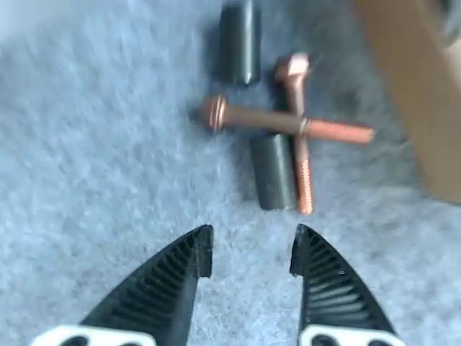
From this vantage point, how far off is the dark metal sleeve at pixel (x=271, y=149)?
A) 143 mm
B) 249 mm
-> A
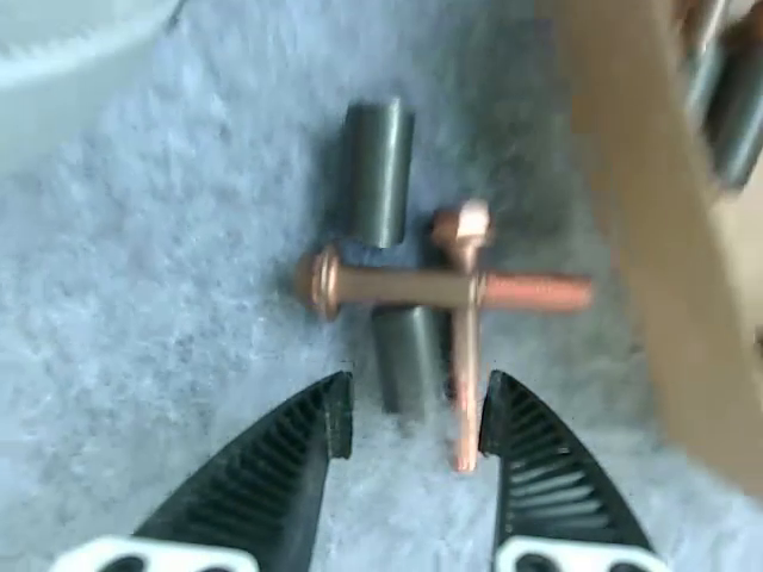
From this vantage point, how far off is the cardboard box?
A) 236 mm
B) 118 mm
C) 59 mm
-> B
